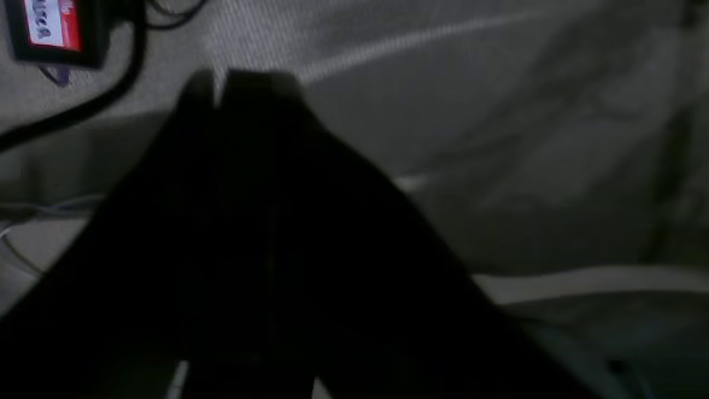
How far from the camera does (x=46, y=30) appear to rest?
1.965ft

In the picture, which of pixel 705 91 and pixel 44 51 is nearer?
pixel 44 51

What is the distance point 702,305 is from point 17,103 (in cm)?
111.7

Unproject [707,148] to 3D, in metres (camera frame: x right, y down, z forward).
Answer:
(0.446, -0.067, 0.927)

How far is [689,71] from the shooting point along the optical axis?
82.7 centimetres

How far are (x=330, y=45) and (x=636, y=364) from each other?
93.8 centimetres

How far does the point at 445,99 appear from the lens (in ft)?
2.652

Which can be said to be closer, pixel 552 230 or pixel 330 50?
pixel 330 50

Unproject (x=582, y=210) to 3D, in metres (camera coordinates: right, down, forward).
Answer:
(0.312, 0.014, 0.987)

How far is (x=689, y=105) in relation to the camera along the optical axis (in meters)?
0.869

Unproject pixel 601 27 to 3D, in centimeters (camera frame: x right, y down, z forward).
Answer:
(26.3, -19.0, 76.5)

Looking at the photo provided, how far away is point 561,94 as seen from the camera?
82.7 centimetres

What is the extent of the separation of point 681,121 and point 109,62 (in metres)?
0.698

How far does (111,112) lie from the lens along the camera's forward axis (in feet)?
2.465

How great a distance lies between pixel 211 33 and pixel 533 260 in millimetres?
619

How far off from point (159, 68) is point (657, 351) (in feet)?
3.425

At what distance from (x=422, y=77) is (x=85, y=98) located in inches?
15.71

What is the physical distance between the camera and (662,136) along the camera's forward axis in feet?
2.957

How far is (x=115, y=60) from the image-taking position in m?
0.702

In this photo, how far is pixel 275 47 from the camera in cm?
71.9

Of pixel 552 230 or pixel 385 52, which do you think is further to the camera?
pixel 552 230
